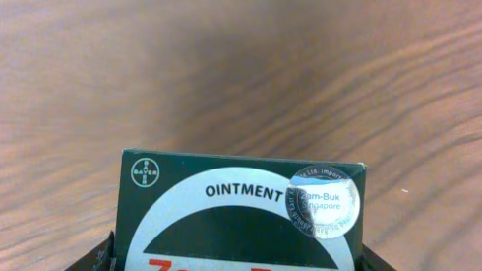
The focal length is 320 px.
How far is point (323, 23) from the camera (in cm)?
16.8
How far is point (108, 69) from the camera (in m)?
0.17
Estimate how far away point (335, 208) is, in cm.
7.7
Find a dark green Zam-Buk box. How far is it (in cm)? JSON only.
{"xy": [238, 234], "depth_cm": 7.7}
